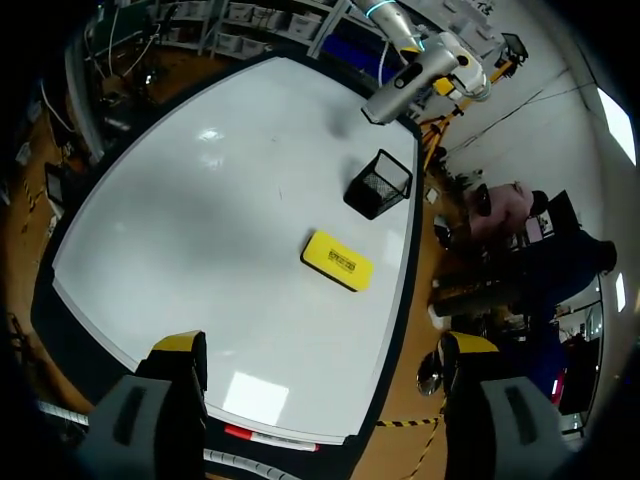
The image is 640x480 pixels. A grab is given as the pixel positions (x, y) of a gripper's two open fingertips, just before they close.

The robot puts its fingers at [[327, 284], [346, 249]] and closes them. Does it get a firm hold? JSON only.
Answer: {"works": true}

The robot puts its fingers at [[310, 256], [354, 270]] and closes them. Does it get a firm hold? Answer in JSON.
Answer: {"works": false, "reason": "too_narrow"}

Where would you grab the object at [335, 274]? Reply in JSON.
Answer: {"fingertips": [[330, 291], [348, 246]]}

